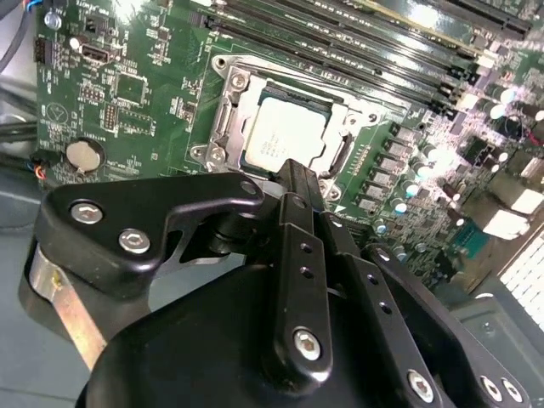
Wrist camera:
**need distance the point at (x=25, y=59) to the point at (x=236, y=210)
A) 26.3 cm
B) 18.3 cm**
B)

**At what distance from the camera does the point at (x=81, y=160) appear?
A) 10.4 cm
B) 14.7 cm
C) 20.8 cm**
C)

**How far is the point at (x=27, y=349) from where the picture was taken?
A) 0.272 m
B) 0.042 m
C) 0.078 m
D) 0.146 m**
D)

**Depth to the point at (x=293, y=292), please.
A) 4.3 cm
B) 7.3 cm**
B)

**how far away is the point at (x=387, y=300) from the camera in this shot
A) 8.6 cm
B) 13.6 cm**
A)

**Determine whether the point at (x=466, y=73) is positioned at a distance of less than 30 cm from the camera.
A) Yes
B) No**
A)

